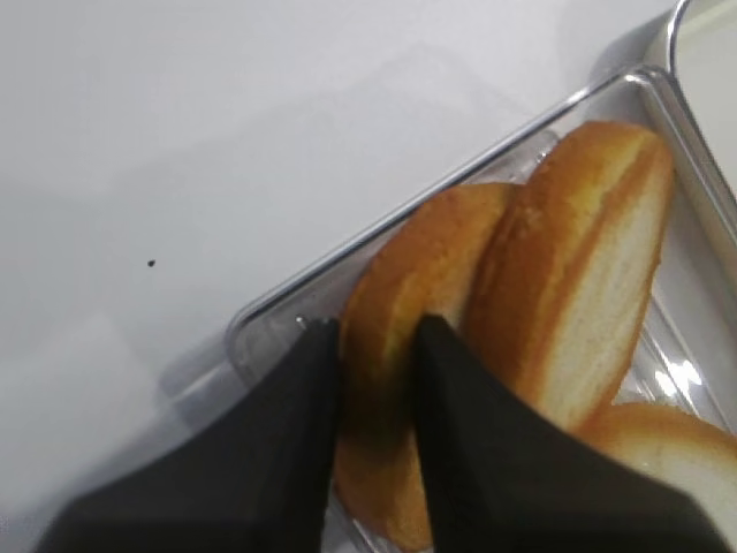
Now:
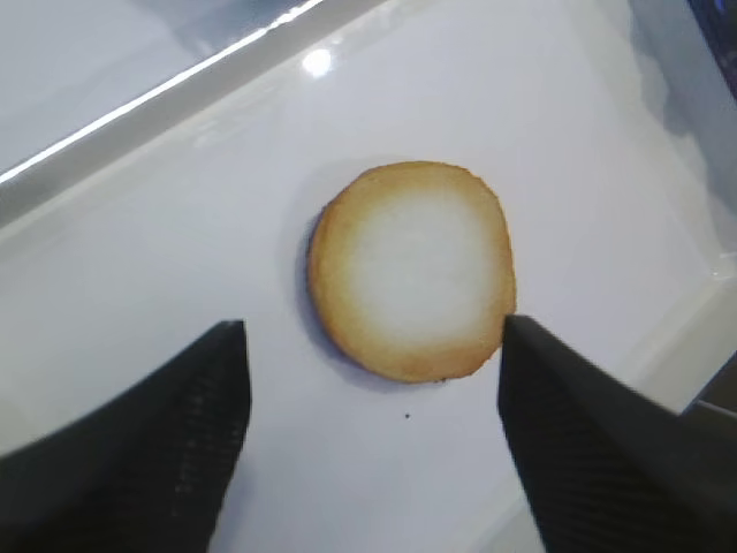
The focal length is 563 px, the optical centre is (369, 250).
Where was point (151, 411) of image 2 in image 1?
on the gripper
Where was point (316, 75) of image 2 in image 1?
out of view
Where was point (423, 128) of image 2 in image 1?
out of view
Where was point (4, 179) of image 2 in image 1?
out of view
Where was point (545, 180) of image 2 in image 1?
out of view
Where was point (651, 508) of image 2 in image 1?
on the gripper
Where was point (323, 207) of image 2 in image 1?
out of view
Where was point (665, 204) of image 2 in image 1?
out of view
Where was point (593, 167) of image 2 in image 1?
out of view
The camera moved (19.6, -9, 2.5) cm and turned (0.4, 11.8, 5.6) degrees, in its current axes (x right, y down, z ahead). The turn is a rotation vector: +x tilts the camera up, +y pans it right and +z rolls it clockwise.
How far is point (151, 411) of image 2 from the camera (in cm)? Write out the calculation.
Same point in image 1: it moves with the camera, so can't triangulate
Depth ≈ 8.2 cm
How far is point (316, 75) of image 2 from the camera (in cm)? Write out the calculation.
Same point in image 1: out of view, so can't triangulate
Depth ≈ 24.0 cm
